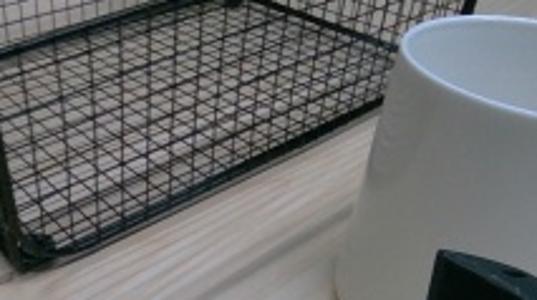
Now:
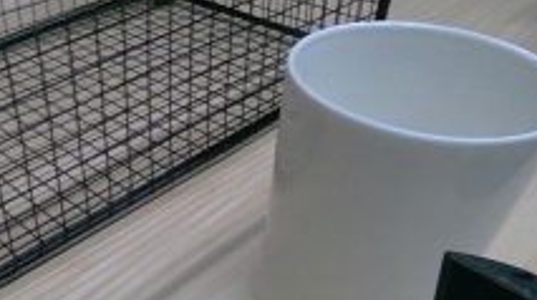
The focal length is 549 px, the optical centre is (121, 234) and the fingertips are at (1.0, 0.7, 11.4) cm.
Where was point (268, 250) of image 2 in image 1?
[354, 237]
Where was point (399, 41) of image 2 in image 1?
[513, 35]
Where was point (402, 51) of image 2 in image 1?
[516, 44]
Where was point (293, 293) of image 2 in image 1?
[380, 278]
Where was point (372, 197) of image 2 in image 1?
[479, 180]
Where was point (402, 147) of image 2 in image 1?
[519, 127]
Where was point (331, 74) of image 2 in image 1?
[445, 59]
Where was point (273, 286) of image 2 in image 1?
[355, 272]
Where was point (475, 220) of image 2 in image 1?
out of view
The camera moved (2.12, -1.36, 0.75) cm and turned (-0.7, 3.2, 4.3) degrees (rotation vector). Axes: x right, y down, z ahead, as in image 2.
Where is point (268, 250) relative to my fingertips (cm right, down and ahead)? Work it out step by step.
Same point in image 1: (354, 237)
Lens distortion: small
Without the rotation = (354, 237) rotated by (0.7, -3.2, -4.3) degrees = (318, 214)
Parallax in x = 318 − 268 = 50 px
Pixels from centre = 318 − 121 = 197 px
Depth = (focal length × move right − pixels from centre × move ahead) / parallax = (549 × 2.12 − 197 × 0.75) / 50 = (1163.88 − 147.75) / 50 = 1016.13 / 50 = 20.3 cm
Right of the camera = (x − centre x) × depth / focal length = (268 − 121) × 20.3 / 549 = 5.4 cm
Down from the camera = (y − centre y) × depth / focal length = (250 − 234) × 20.3 / 549 = 0.6 cm
Offset = (right, down, depth) − fingertips = (5.4, 0.6, 20.3) − (1.0, 0.7, 11.4) = (4.4, -0.1, 8.9) cm
Between the fingers? no
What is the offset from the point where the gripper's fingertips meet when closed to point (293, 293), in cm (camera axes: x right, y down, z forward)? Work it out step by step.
Same point in image 1: (380, 278)
Lens distortion: small
Without the rotation = (380, 278) rotated by (0.7, -3.2, -4.3) degrees = (346, 252)
Parallax in x = 346 − 293 = 53 px
Pixels from centre = 346 − 121 = 225 px
Depth = (focal length × move right − pixels from centre × move ahead) / parallax = (549 × 2.12 − 225 × 0.75) / 53 = (1163.88 − 168.75) / 53 = 995.13 / 53 = 18.8 cm
Right of the camera = (x − centre x) × depth / focal length = (293 − 121) × 18.8 / 549 = 5.9 cm
Down from the camera = (y − centre y) × depth / focal length = (293 − 234) × 18.8 / 549 = 2.0 cm
Offset = (right, down, depth) − fingertips = (5.9, 2.0, 18.8) − (1.0, 0.7, 11.4) = (4.9, 1.3, 7.4) cm
Between the fingers? no
